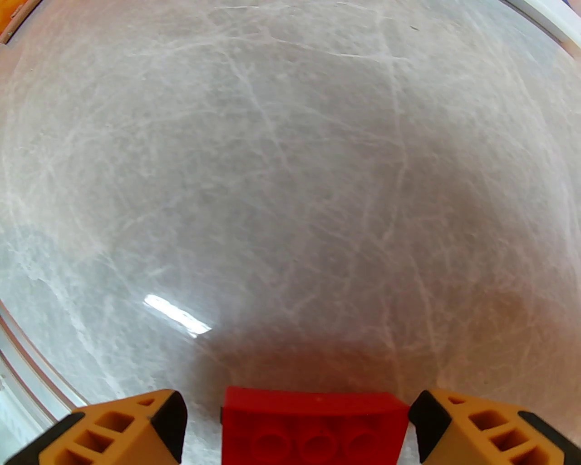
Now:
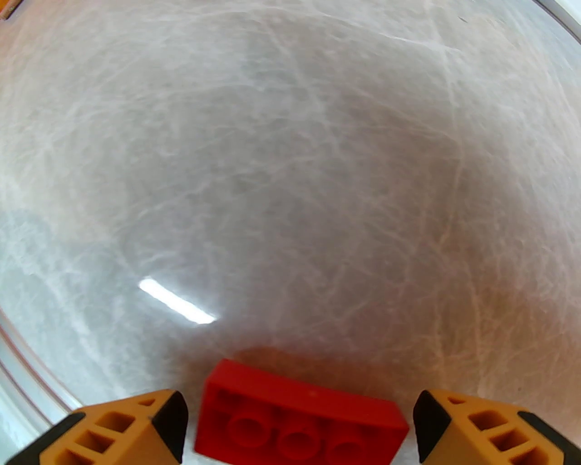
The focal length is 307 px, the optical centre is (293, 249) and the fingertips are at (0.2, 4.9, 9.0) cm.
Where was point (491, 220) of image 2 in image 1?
[437, 216]
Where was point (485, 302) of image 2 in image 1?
[436, 295]
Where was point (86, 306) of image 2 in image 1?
[83, 305]
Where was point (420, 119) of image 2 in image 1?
[363, 129]
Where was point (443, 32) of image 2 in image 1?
[391, 43]
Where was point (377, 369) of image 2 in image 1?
[329, 358]
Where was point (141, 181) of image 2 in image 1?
[126, 197]
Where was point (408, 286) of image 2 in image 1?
[354, 280]
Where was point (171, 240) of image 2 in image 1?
[150, 246]
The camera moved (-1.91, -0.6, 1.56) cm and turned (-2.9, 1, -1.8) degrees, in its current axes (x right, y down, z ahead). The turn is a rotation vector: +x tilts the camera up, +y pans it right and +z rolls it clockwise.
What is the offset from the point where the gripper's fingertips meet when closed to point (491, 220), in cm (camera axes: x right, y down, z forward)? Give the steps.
In image 1: (437, 216)
Lens distortion: too large to triangulate
Estimated depth ≈ 9.9 cm
Right of the camera ≈ 7.6 cm
Down from the camera ≈ -1.1 cm
Offset = (right, down, depth) − fingertips = (7.6, -1.1, 9.9) − (0.2, 4.9, 9.0) = (7.4, -6.0, 0.9) cm
Between the fingers? no
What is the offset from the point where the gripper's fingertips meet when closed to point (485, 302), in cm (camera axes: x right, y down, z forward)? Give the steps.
In image 1: (436, 295)
Lens distortion: too large to triangulate
Estimated depth ≈ 9.9 cm
Right of the camera ≈ 7.4 cm
Down from the camera ≈ 2.0 cm
Offset = (right, down, depth) − fingertips = (7.4, 2.0, 9.9) − (0.2, 4.9, 9.0) = (7.2, -2.9, 0.9) cm
Between the fingers? no
